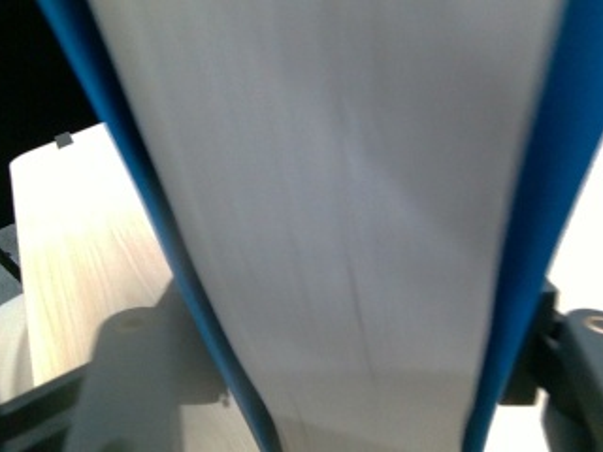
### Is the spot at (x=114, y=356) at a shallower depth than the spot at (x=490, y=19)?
no

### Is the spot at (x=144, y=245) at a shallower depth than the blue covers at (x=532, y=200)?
no

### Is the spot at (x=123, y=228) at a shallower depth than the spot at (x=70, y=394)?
no

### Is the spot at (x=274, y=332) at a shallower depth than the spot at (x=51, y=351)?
yes

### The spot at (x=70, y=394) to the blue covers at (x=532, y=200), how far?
74 millimeters

